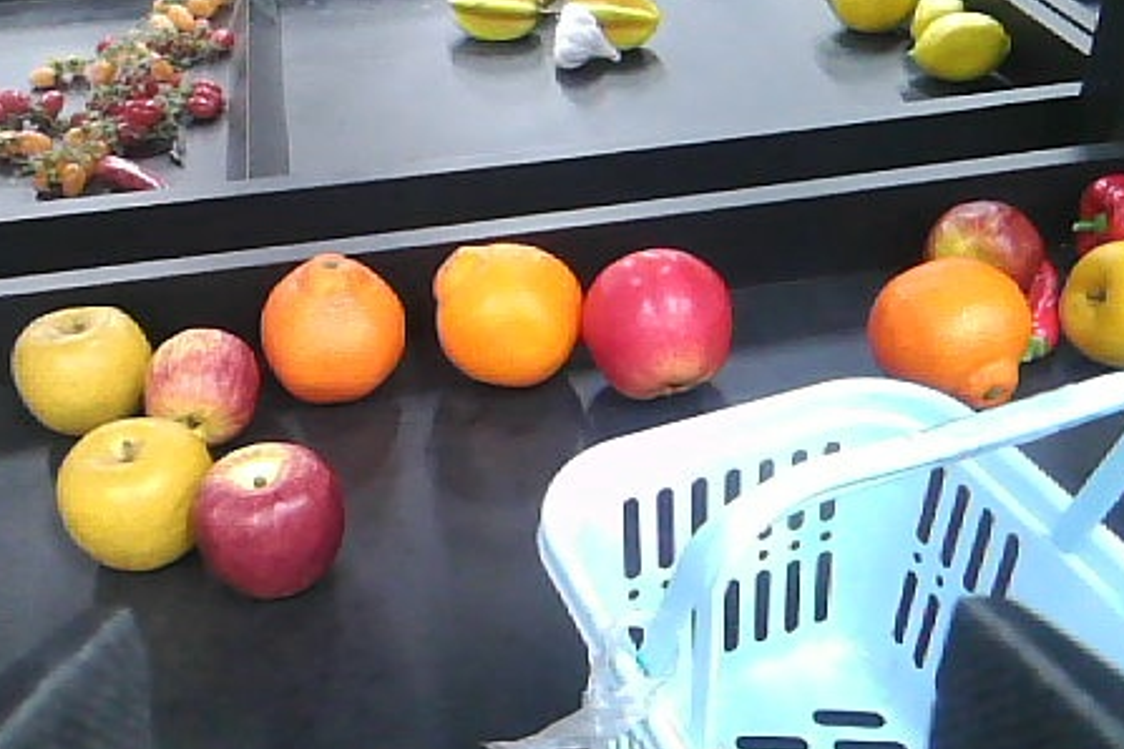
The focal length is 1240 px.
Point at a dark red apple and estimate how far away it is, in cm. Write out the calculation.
Position in the image: (991, 232)
Endpoints: (937, 221), (1045, 255)
Apparent size = sqrt((1045 - 937)**2 + (255 - 221)**2) = 113 px
True size ~ 7.3 cm
Depth = focal length * true size / apparent size = 1240 * 7.3 / 113 = 80.1 cm
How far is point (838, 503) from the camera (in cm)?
57.8
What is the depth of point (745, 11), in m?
1.347
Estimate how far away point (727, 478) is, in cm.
54.9
